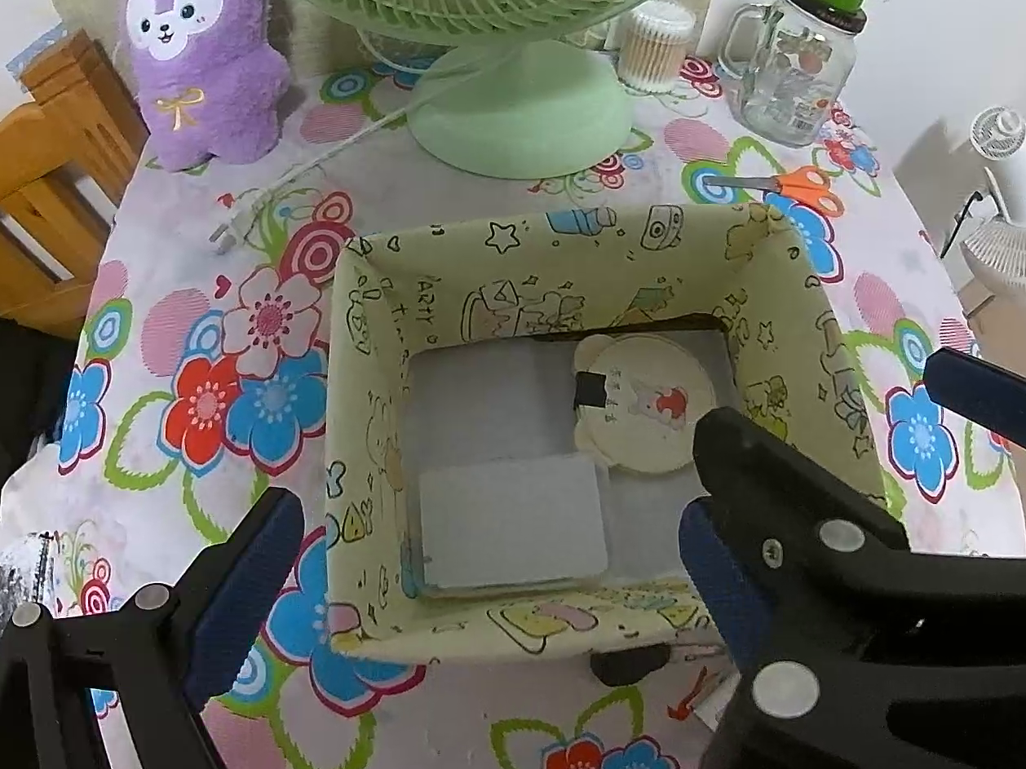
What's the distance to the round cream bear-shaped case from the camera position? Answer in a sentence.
In this image, the depth of the round cream bear-shaped case is roughly 9.3 inches.

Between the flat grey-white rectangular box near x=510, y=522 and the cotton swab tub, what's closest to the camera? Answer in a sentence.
In this photo, of the flat grey-white rectangular box near x=510, y=522 and the cotton swab tub, the one closer to the camera is the flat grey-white rectangular box.

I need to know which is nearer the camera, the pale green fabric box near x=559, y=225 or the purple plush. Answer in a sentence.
From the camera's viewpoint, the closer of the pale green fabric box near x=559, y=225 and the purple plush is the pale green fabric box.

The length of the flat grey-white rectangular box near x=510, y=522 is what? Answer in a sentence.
The real-world length of the flat grey-white rectangular box near x=510, y=522 comes to approximately 2.9 inches.

